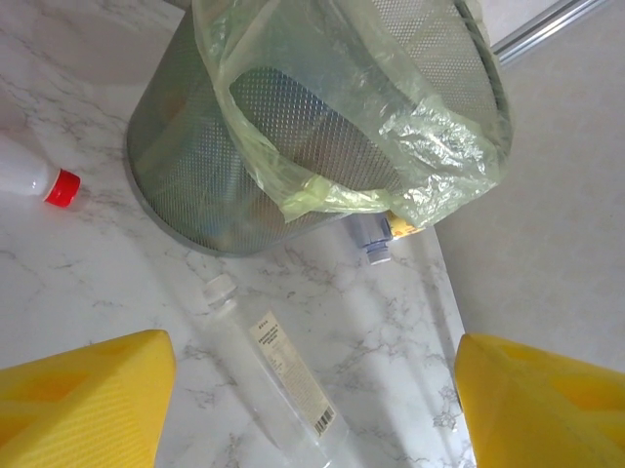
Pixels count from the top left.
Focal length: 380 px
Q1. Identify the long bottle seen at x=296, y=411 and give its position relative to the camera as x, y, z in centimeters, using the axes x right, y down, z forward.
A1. (-1.4, 16.6, 35.0)

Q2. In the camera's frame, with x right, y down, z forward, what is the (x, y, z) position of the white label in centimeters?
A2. (-3.4, 10.4, 35.7)

